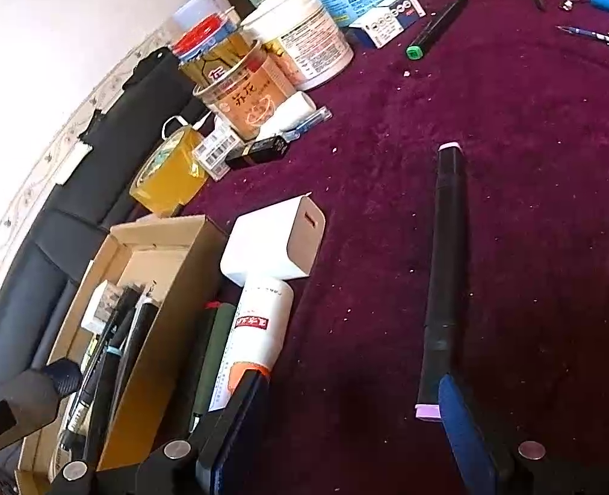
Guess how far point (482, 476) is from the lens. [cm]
I'd say 6.4 centimetres.
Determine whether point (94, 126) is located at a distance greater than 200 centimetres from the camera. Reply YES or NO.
NO.
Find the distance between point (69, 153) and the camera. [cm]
Depth: 124.6 centimetres.
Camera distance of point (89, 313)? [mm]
Close to 324 millimetres.
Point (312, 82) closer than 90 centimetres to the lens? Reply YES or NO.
YES.
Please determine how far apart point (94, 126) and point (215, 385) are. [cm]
It comes to 142.1 centimetres.
